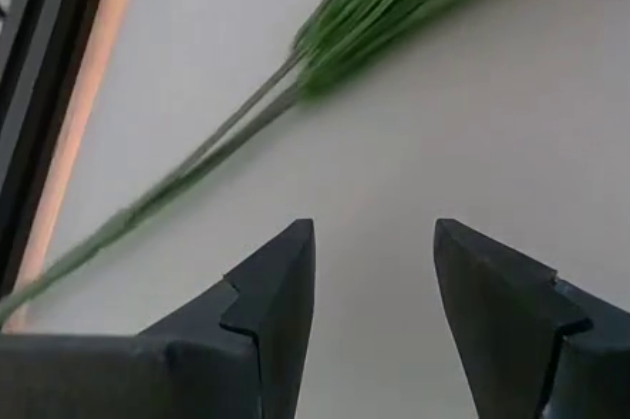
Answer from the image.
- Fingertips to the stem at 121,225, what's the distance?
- 3.8in
